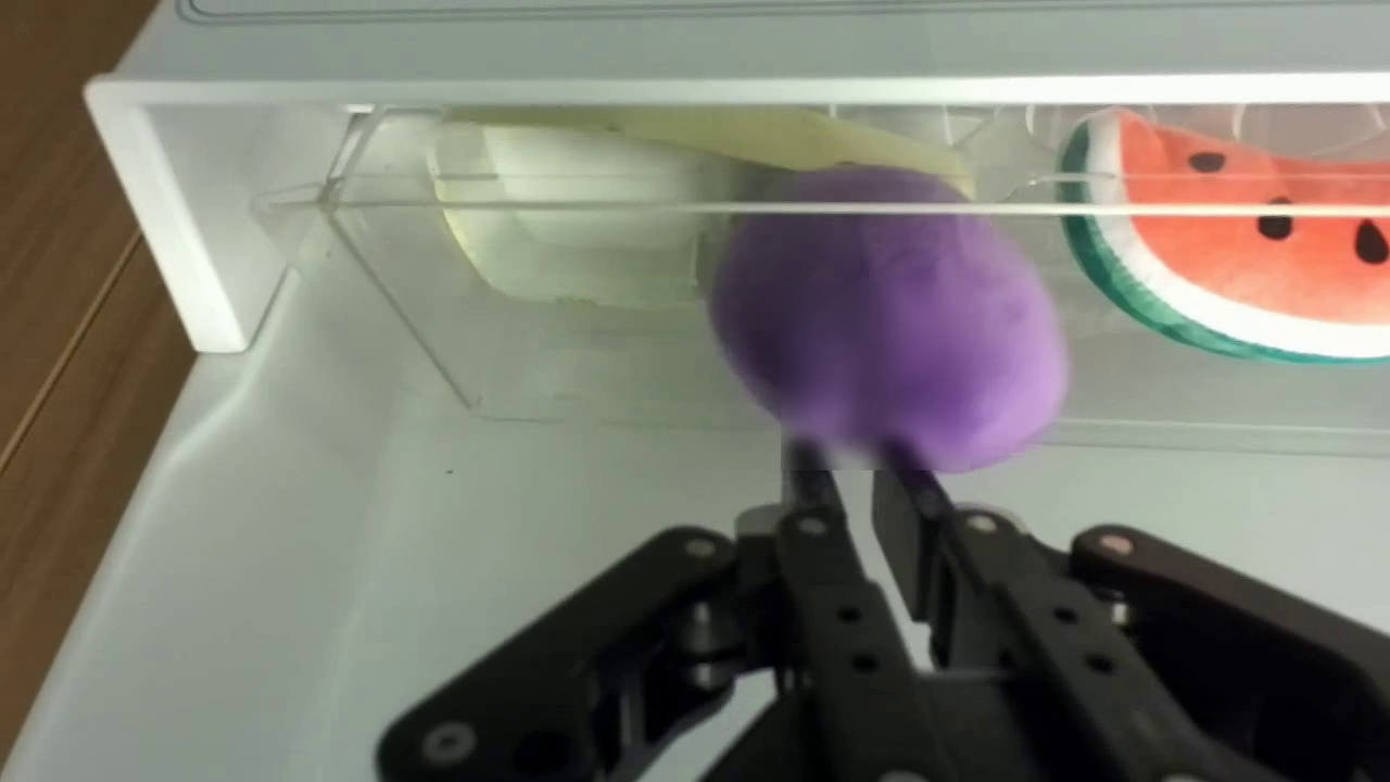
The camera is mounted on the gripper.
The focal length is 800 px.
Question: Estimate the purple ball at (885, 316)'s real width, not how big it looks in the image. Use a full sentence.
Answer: The purple ball at (885, 316) measures 5.1 cm across.

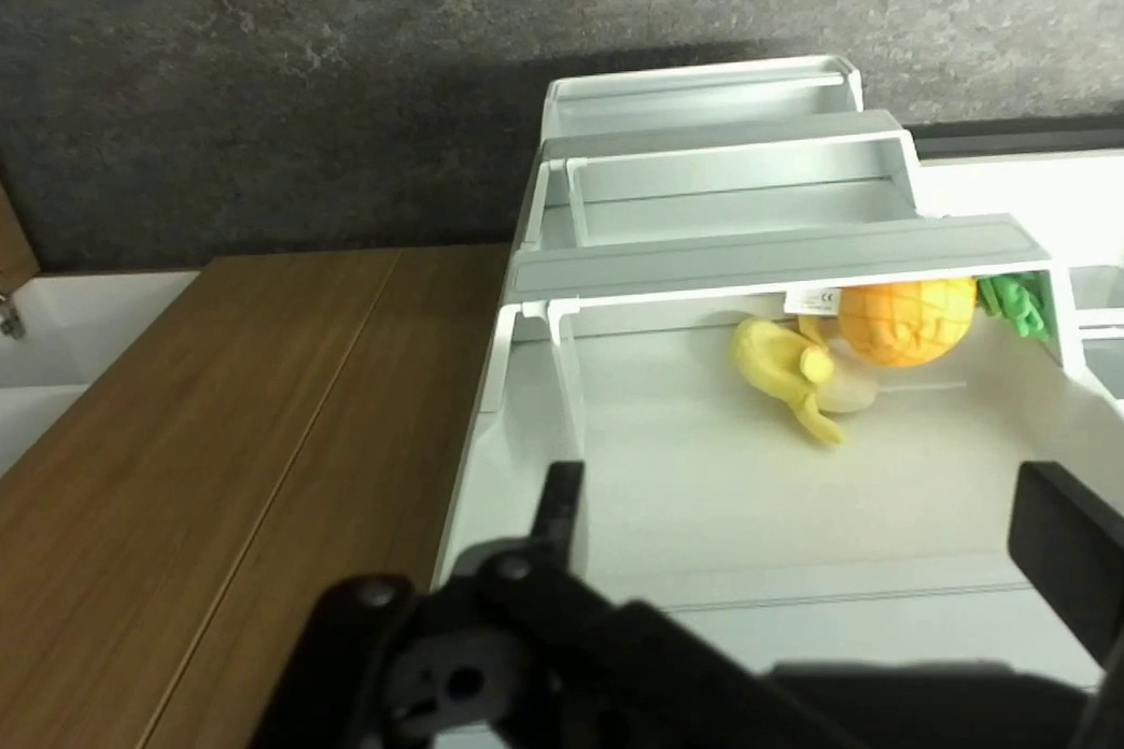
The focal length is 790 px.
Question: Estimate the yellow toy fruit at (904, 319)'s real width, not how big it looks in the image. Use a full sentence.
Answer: The yellow toy fruit at (904, 319) measures 9.1 cm across.

